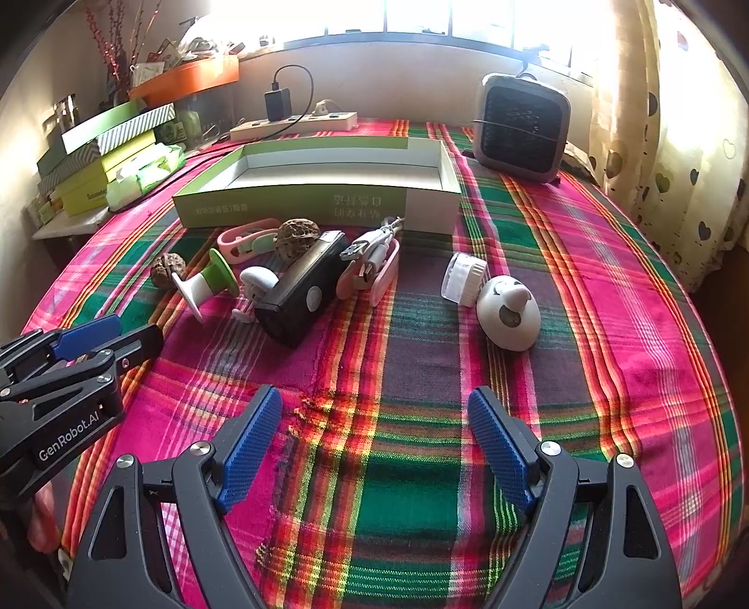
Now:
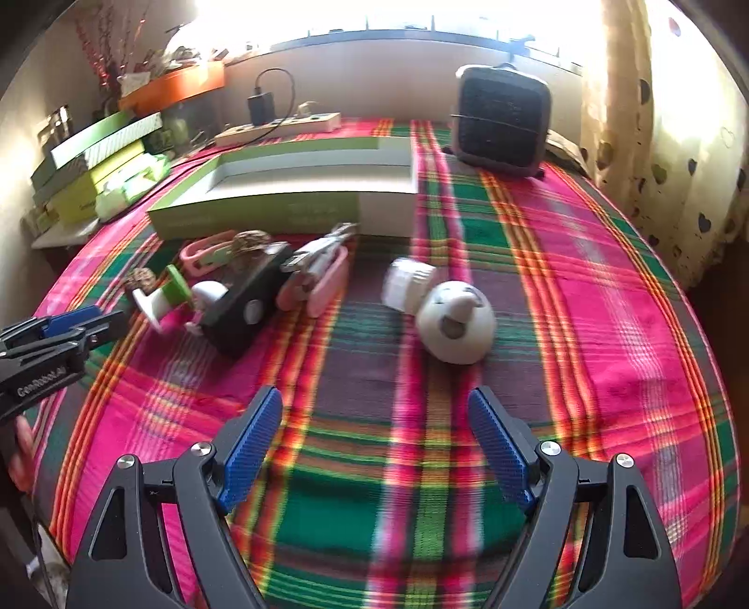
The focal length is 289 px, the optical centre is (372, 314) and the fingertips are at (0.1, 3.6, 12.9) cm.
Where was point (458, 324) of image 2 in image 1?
[515, 314]
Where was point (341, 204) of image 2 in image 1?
[387, 198]
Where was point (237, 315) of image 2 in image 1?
[297, 301]
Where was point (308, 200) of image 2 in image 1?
[355, 192]
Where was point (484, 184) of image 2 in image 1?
[508, 188]
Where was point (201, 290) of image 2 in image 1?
[254, 275]
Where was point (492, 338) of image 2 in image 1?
[539, 328]
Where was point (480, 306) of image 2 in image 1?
[529, 299]
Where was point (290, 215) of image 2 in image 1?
[333, 206]
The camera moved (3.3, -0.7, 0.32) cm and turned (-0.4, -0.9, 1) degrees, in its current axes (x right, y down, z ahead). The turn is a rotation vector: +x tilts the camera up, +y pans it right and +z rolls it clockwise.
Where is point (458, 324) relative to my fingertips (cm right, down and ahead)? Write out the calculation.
Same point in image 1: (515, 314)
Lens distortion: too large to triangulate
Estimated depth ≈ 12.6 cm
Right of the camera ≈ 3.9 cm
Down from the camera ≈ 0.5 cm
Offset = (right, down, depth) − fingertips = (3.9, 0.5, 12.6) − (0.1, 3.6, 12.9) = (3.8, -3.1, -0.3) cm
Between the fingers? no
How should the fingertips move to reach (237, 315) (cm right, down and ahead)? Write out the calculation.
Same point in image 1: (297, 301)
Lens distortion: too large to triangulate
Estimated depth ≈ 12.9 cm
Right of the camera ≈ -6.5 cm
Down from the camera ≈ 0.1 cm
Offset = (right, down, depth) − fingertips = (-6.5, 0.1, 12.9) − (0.1, 3.6, 12.9) = (-6.6, -3.5, 0.0) cm
Between the fingers? no
